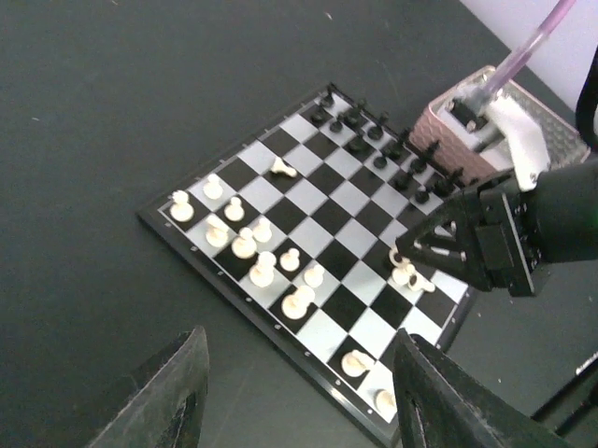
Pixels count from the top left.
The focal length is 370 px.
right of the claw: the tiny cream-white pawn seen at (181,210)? no
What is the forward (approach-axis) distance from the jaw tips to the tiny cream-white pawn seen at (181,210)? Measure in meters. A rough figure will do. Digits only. 0.21
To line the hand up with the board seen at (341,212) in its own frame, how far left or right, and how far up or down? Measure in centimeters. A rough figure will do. right 4, down 7
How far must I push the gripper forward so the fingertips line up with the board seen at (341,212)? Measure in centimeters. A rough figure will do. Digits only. 26
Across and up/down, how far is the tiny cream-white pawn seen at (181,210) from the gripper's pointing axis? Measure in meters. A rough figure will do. left 0.11, down 0.05
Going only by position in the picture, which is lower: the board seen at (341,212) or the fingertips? the fingertips
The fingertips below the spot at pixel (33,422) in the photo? no
